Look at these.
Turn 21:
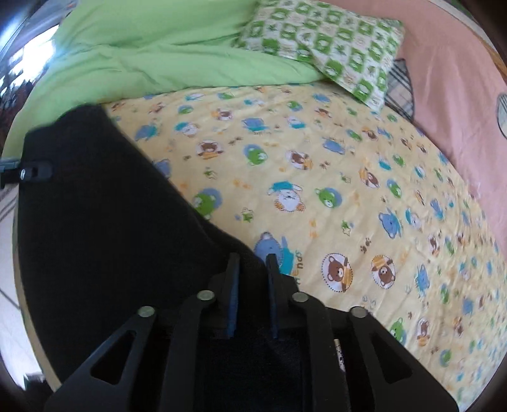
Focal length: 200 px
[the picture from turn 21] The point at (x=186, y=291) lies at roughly 10 centimetres from the camera.
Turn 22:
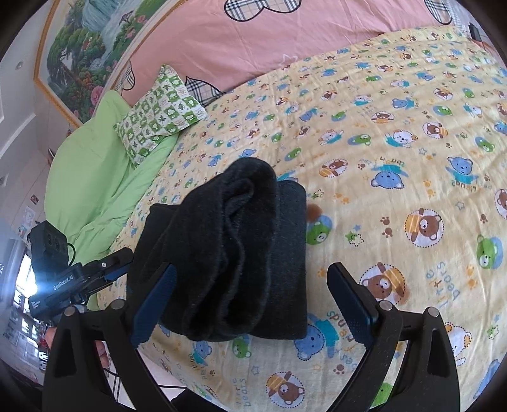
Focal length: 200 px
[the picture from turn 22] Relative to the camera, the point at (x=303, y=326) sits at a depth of 10 centimetres.
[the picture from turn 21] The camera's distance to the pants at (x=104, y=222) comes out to 11 centimetres.
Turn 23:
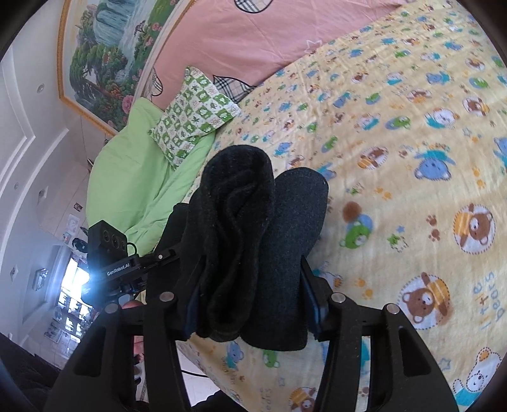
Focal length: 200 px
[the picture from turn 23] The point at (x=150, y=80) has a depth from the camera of 59 centimetres.
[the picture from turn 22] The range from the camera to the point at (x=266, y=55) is 41 centimetres.
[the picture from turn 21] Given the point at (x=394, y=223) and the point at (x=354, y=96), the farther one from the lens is the point at (x=354, y=96).
